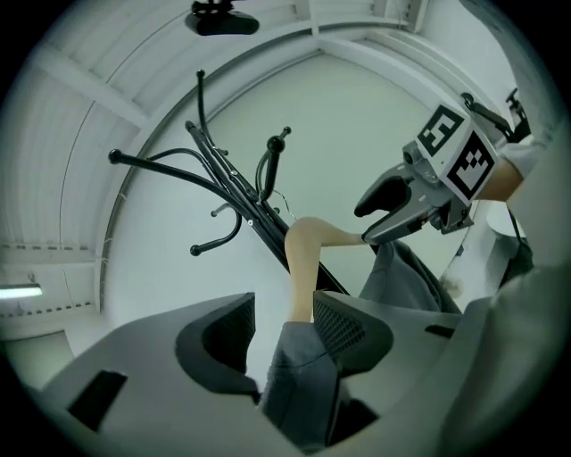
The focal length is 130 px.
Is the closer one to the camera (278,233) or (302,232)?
(302,232)

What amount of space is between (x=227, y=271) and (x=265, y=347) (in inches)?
15.29

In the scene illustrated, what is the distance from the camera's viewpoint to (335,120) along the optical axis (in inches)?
27.78

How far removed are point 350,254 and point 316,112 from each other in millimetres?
927

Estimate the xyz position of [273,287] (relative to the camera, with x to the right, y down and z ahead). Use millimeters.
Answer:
(-48, 237, 499)

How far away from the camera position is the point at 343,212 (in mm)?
663

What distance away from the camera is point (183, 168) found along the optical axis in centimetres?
65.7

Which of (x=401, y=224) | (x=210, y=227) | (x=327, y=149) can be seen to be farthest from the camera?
(x=327, y=149)

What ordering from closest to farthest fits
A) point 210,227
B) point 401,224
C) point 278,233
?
point 401,224 → point 278,233 → point 210,227

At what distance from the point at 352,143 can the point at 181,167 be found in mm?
1048

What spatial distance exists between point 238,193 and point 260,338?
2.007 ft

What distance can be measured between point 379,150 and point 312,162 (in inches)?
16.98

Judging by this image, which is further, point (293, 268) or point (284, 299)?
point (284, 299)

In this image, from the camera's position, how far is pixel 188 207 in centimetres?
61.4

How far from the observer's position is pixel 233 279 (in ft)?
1.746

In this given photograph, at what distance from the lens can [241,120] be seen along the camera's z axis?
81.7cm

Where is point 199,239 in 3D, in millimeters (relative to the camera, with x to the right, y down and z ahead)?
(-415, 59, 581)

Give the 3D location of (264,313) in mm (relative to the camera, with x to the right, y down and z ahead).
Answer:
(-87, 356, 494)

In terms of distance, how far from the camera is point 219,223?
56.7 cm

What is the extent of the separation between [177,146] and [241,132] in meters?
0.467

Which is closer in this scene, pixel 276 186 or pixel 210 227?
pixel 210 227

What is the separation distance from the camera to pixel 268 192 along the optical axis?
18.9 centimetres

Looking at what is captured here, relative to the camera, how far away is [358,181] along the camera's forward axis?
66.1 centimetres
